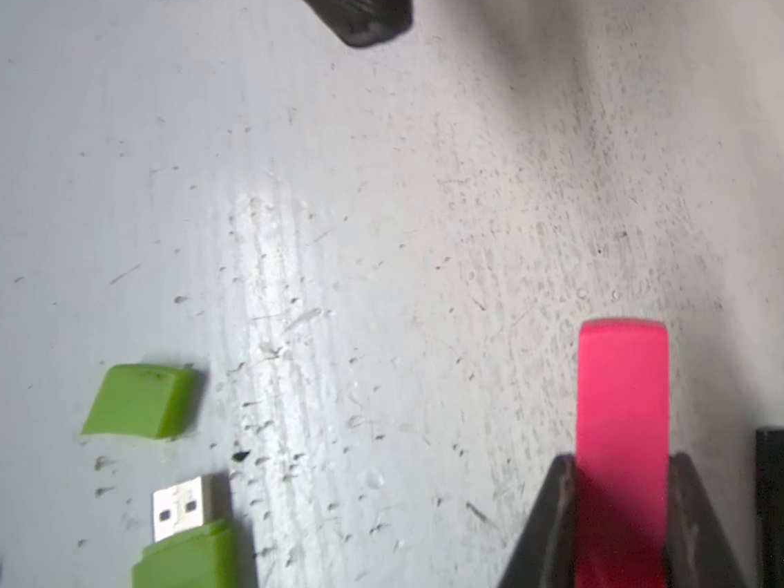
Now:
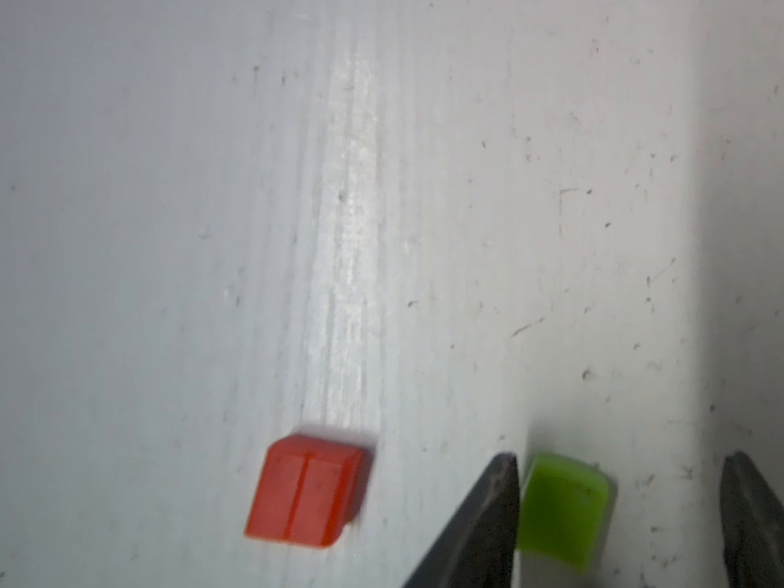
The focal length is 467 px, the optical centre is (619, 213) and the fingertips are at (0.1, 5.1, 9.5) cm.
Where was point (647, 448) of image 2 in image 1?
[236, 344]
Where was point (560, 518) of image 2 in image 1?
[128, 402]
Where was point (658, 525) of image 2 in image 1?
[249, 400]
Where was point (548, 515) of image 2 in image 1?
[117, 404]
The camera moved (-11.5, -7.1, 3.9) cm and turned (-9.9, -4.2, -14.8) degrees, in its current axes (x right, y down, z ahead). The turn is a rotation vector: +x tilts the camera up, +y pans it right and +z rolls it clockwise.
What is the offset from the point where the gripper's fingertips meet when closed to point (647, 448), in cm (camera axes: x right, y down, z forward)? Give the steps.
Match in image 1: (236, 344)
Lens distortion: small
With the camera's turn undone = (236, 344) rotated by (9.9, 4.2, 14.8) degrees = (286, 167)
Parallax in x = 286 - 647 = -361 px
Pixels from centre = 286 - 619 = -333 px
Depth = (focal length * move right - pixels from centre * move ahead) / parallax = (467 * (-11.5) - (-333) * 3.9) / (-361) = (-5370.5 - (-1298.7)) / (-361) = -4071.8 / (-361) = 11.3 cm
Right of the camera ≈ 0.7 cm
Down from the camera ≈ 5.3 cm
From the fingertips = (right, down, depth) - fingertips = (0.7, 5.3, 11.3) - (0.1, 5.1, 9.5) = (0.6, 0.2, 1.8) cm
Between the fingers? maybe
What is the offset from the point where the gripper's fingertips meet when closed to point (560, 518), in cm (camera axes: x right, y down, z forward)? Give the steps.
Match in image 1: (128, 402)
Lens distortion: small
With the camera's turn undone = (128, 402) rotated by (9.9, 4.2, 14.8) degrees = (189, 192)
Parallax in x = 189 - 560 = -371 px
Pixels from centre = 189 - 619 = -430 px
Depth = (focal length * move right - pixels from centre * move ahead) / parallax = (467 * (-11.5) - (-430) * 3.9) / (-371) = (-5370.5 - (-1677)) / (-371) = -3693.5 / (-371) = 10.0 cm
Right of the camera ≈ -1.3 cm
Down from the camera ≈ 6.1 cm
From the fingertips = (right, down, depth) - fingertips = (-1.3, 6.1, 10.0) - (0.1, 5.1, 9.5) = (-1.4, 1.0, 0.5) cm
Between the fingers? maybe
